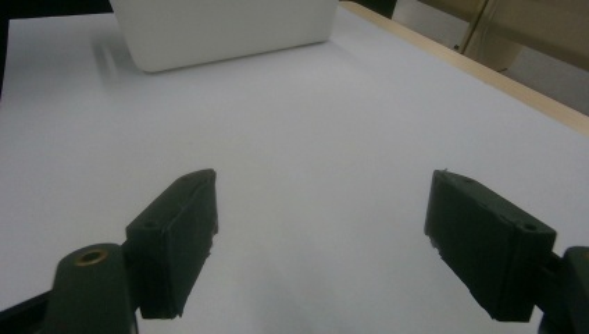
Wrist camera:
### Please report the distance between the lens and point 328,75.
Estimated at 360mm.

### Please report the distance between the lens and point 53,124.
Estimated at 267mm.

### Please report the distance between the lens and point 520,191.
Estimated at 243mm.

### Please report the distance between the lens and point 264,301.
Estimated at 171mm.

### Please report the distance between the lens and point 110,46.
Estimated at 377mm.

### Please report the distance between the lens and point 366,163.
Estimated at 257mm.

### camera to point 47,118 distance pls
I'd say 272mm.

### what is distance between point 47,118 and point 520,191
Somewhere around 413mm.

